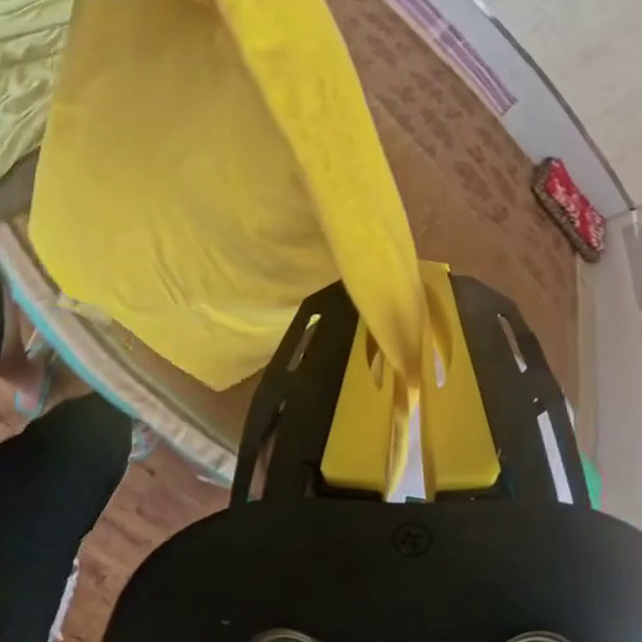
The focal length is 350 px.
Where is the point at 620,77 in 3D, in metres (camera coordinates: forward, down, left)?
(1.107, -1.359, -1.611)

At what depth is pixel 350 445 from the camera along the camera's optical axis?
7.0cm

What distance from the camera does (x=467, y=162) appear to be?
1.349 meters

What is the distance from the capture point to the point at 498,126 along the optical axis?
5.510 ft

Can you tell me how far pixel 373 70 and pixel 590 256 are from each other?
5.225 feet

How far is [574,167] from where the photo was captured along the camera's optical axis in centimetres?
163.3

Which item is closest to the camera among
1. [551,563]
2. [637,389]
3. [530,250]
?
[551,563]

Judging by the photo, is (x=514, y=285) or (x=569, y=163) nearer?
(x=514, y=285)

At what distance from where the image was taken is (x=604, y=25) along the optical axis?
0.975 metres

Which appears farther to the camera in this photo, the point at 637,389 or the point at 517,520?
the point at 637,389

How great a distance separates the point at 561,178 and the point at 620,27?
1.012 m

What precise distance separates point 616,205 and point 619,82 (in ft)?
2.731

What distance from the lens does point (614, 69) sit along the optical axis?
1.105 m

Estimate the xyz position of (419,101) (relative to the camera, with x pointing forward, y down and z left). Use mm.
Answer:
(1316, -988, -403)

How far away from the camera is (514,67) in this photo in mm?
1467

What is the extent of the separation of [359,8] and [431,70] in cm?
54.3

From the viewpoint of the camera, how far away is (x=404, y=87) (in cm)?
129.9

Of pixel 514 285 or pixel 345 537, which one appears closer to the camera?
pixel 345 537

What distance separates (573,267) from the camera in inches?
61.97

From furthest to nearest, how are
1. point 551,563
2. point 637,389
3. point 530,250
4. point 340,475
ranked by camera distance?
point 530,250
point 637,389
point 340,475
point 551,563

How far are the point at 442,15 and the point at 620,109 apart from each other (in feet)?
4.145

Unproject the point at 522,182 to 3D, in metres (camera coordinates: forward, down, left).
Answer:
(1.593, -0.770, -1.106)

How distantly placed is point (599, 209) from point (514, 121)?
33.32 inches
